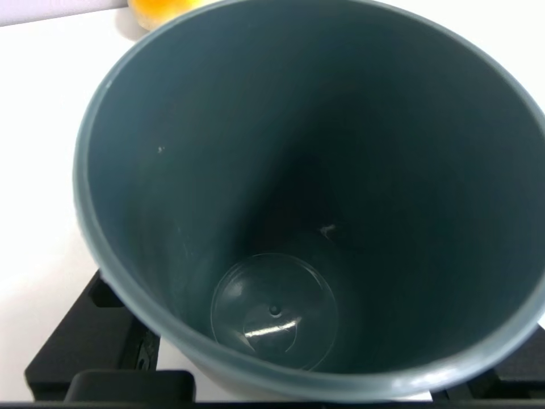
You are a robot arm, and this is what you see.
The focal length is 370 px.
How far does point [9, 150] lie from the point of view of this shot? Answer in millimetres. A rough figure will do. Just the number. 183
How far apart, point to point, are point [9, 150] and point [84, 38]? Answer in millimetres. A rough figure will do. Just the number. 99
I need to know: is point [110, 373] over 150 millimetres from the camera? (yes/no) No
Find out if point [101, 56] is farther than 100 millimetres from the camera
(yes/no) Yes
Estimate how far from the lens point [261, 273] is. Answer in millimetres. A rough figure will do. Just the number. 164
Please report the distance between the lens and point [16, 151]. Answer in millimetres. A rough figure will do. Just the number. 183
Please determine whether point [84, 38] is closer to the camera than point [251, 283]. (yes/no) No
Determine the distance from point [101, 56] to point [16, 151]. Answer in millimetres. A rough figure will do. Just the number. 84
